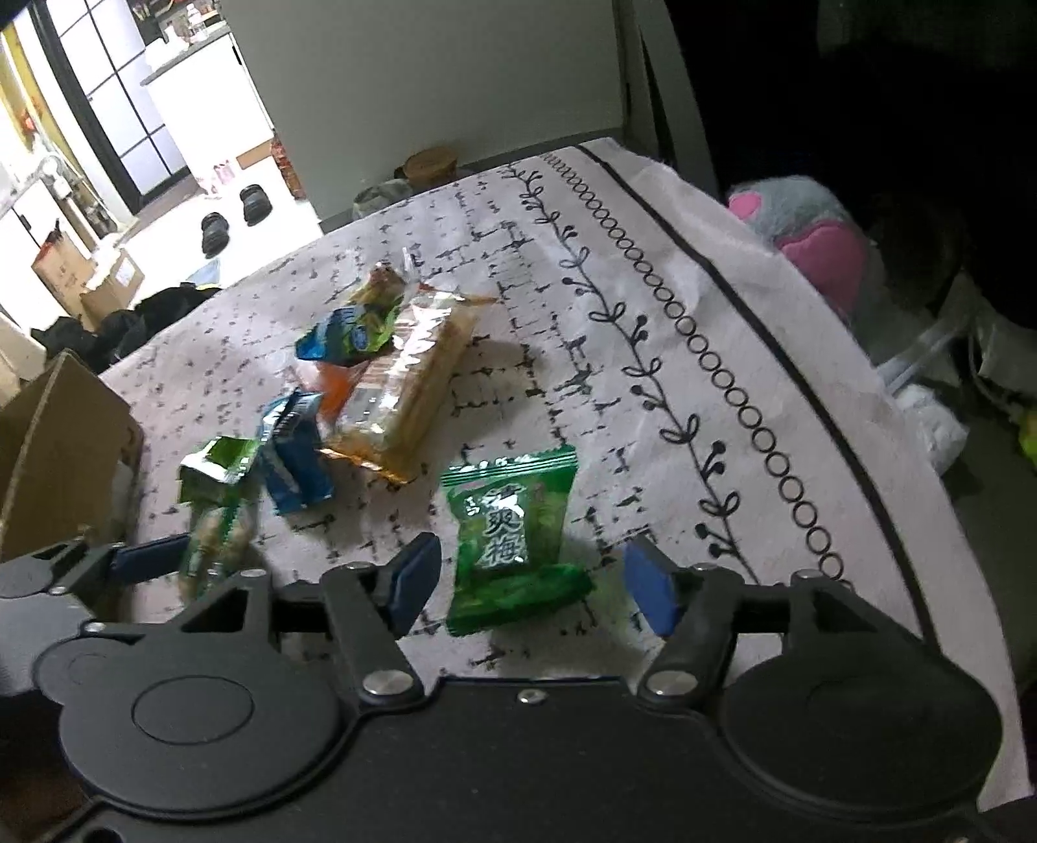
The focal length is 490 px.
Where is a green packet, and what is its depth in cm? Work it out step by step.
Location: (505, 504)
Endpoints: (501, 458), (521, 619)
Span in pixels = √((521 − 501)² + (619 − 458)²) = 162 px
Physical span ≈ 4.9 cm
Distance from the camera = focal length × physical span / span in pixels = 490 × 4.9 / 162 = 14.8 cm
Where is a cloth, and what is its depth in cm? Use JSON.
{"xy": [729, 423], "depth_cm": 18.9}
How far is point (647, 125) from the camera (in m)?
1.093
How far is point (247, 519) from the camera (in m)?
0.216
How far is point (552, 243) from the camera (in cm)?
27.2
